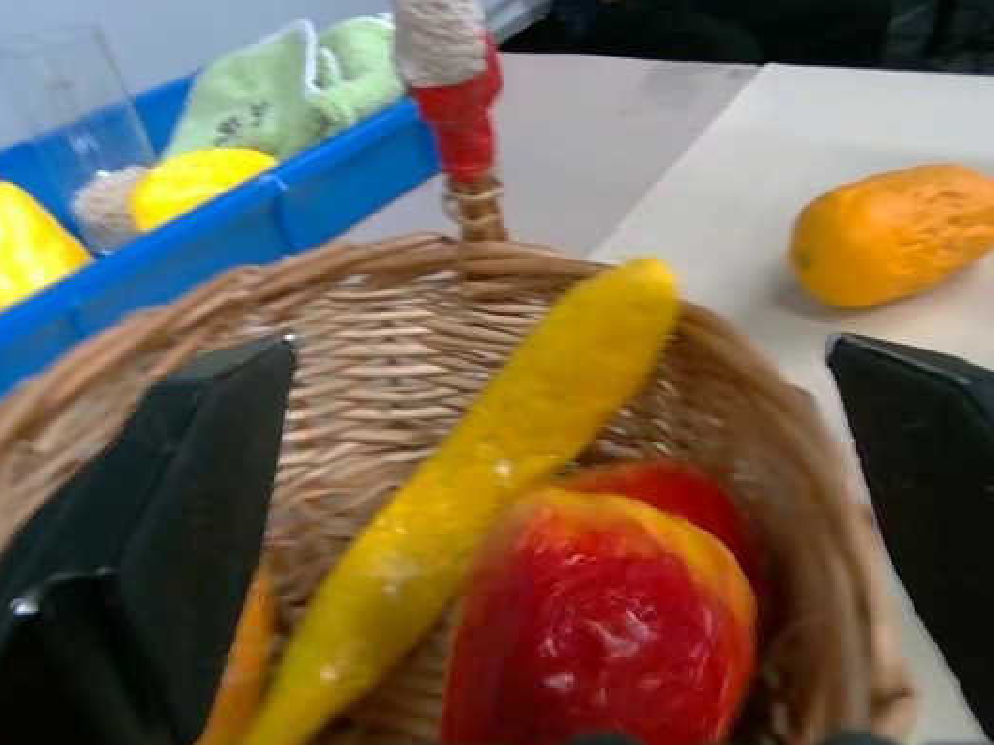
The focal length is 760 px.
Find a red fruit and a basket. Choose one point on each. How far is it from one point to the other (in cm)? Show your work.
Red fruit: pixel (608, 615), depth ≈ 12.5 cm
Basket: pixel (403, 324), depth ≈ 23.2 cm
Gap in the image plane ≈ 6.8 cm
Depth gap = 23.2 - 12.5 = 10.7 cm
Straight-line distance = √(gap in the image plane² + depth gap²) = √(6.8² + 10.7²) = 12.7 cm
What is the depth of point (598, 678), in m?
0.120
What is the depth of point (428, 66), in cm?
17.4
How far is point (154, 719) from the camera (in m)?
0.067
